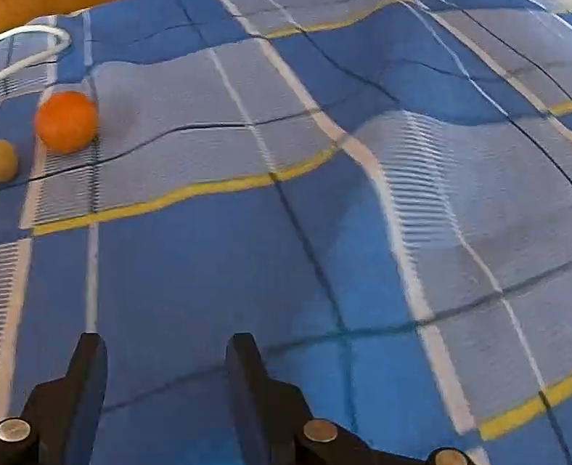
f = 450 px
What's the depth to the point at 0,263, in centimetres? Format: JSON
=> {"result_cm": 18.8}
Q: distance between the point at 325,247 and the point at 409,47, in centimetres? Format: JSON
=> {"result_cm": 18.8}
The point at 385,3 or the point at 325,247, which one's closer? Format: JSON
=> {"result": "point at 325,247"}
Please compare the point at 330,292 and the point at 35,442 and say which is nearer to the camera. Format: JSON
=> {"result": "point at 35,442"}
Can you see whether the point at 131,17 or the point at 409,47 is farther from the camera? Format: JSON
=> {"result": "point at 131,17"}
